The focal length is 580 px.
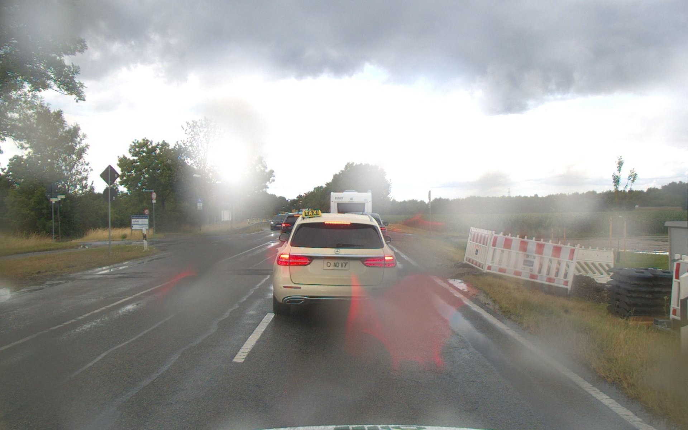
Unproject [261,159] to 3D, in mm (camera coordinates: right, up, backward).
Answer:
(-12119, 6782, -79157)

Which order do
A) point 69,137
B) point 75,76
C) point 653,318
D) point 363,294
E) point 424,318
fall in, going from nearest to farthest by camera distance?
point 363,294, point 424,318, point 653,318, point 75,76, point 69,137

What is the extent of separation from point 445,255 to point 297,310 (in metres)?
15.0

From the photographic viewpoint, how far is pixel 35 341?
6.88 m

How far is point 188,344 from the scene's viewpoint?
675cm

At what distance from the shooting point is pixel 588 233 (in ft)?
152

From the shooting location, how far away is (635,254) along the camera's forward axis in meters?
24.5

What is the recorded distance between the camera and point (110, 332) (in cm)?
740

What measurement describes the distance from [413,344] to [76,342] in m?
3.91

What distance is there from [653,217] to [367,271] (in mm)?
48604

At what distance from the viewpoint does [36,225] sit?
6284cm

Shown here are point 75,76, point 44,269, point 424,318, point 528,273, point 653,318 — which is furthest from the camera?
point 75,76

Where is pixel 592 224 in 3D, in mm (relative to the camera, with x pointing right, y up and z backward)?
(19834, -1038, -47204)

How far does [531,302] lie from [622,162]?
14.3m

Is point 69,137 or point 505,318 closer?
point 505,318

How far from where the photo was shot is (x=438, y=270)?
15541 mm

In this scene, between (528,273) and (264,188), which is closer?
(528,273)

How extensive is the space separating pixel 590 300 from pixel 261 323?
25.9 feet

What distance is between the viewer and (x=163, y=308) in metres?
9.15

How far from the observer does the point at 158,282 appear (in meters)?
13.0

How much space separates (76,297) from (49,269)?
8449 millimetres

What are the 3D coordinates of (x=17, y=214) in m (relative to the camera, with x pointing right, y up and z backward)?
(-34.95, -0.33, -60.78)

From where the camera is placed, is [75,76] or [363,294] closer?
[363,294]
